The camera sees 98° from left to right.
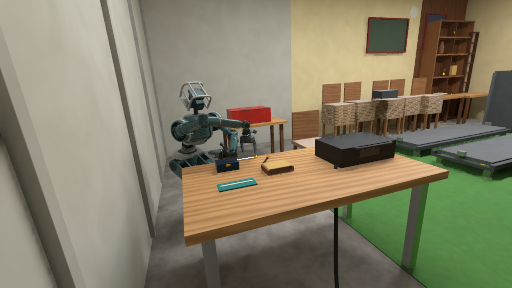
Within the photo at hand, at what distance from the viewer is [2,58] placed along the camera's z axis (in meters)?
0.505

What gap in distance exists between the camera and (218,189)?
122.3 centimetres

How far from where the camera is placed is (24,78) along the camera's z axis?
63.0 cm

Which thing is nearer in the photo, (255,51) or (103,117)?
(103,117)

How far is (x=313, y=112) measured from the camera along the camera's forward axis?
3.154 metres

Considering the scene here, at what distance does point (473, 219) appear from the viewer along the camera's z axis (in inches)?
78.23

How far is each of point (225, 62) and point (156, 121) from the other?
175.6 cm

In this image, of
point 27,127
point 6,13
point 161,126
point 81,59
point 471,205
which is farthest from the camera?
point 161,126

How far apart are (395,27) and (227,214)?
20.872 feet

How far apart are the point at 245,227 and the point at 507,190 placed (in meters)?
3.159

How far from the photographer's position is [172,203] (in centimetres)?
259.5

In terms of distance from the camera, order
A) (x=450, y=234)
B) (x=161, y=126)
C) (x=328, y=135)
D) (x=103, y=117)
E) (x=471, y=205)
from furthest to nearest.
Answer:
(x=328, y=135)
(x=161, y=126)
(x=471, y=205)
(x=450, y=234)
(x=103, y=117)

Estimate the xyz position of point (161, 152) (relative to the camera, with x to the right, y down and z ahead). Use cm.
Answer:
(-153.3, 13.8, 360.7)

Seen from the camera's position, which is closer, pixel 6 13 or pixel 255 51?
pixel 6 13

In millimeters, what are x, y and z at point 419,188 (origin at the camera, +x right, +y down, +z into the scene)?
(1009, 275, 1372)

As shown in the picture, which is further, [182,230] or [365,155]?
[182,230]

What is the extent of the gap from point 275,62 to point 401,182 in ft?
12.939

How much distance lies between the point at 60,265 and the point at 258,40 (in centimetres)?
452.2

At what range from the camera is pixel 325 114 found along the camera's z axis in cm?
439.4

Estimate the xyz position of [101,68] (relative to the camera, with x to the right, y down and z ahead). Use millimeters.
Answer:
(-898, -439, 1292)

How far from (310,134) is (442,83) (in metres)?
5.266

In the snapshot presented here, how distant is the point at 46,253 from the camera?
612 mm

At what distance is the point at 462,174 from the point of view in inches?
112.59
